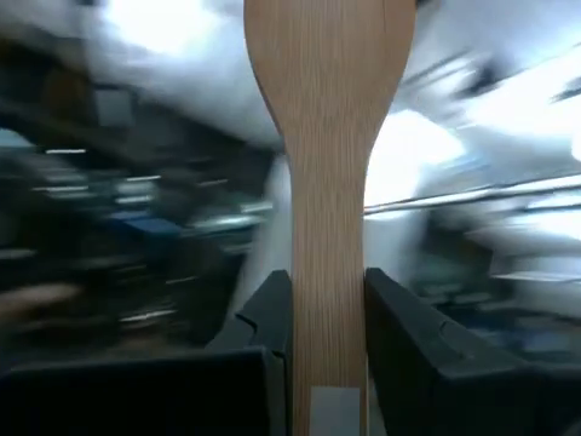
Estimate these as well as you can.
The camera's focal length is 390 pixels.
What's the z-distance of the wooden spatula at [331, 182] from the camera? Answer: From where the picture was taken, the wooden spatula at [331, 182] is about 11.2 centimetres away.
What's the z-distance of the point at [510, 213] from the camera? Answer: From where the picture was taken, the point at [510, 213] is about 301.5 centimetres away.
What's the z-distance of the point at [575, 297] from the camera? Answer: From where the picture was taken, the point at [575, 297] is about 285.4 centimetres away.
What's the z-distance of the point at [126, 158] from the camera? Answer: From where the picture was taken, the point at [126, 158] is about 337.1 centimetres away.
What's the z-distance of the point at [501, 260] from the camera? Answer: From where the picture was taken, the point at [501, 260] is about 301.8 centimetres away.
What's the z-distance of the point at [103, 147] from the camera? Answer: From where the picture was taken, the point at [103, 147] is about 335.0 centimetres away.
